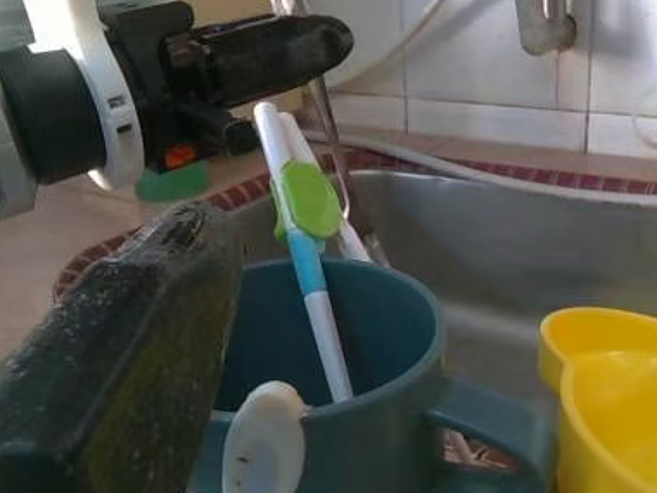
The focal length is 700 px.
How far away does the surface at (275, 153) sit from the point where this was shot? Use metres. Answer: 0.220 m
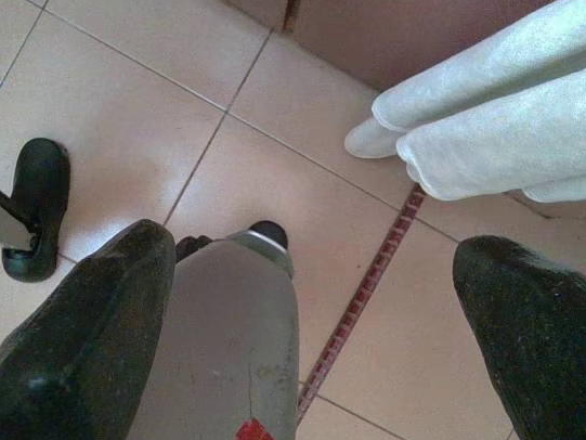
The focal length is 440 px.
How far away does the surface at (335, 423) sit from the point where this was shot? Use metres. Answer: 0.680 m
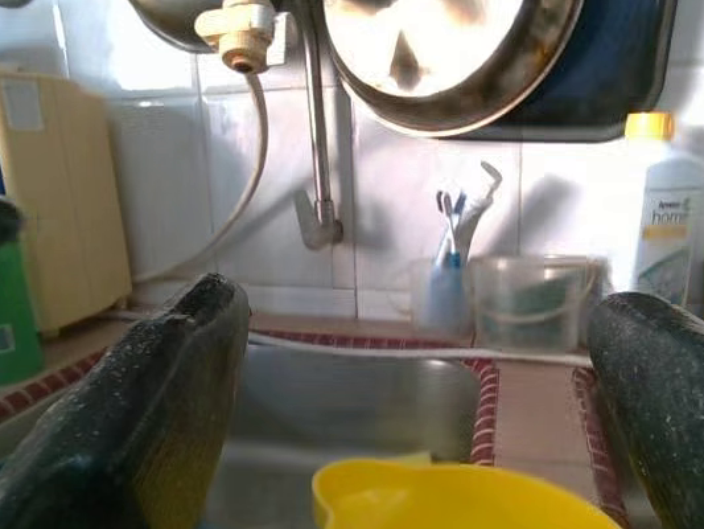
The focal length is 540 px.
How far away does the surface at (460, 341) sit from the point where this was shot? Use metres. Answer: 0.553 m
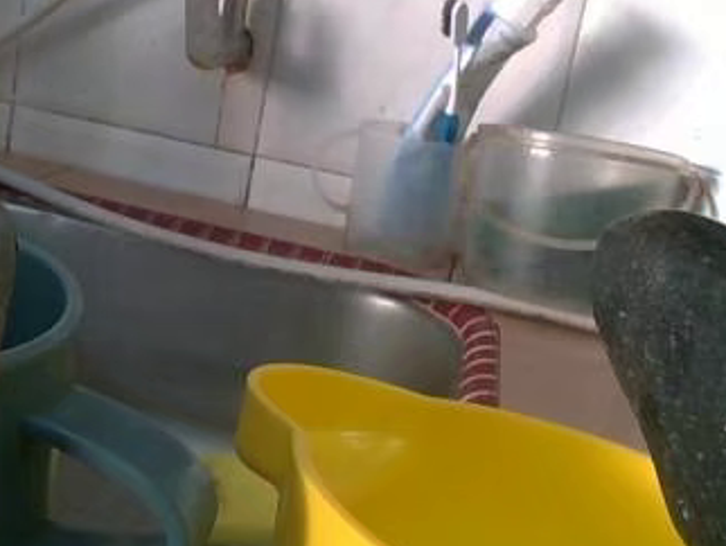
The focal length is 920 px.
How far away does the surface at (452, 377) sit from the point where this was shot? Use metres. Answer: 0.469 m
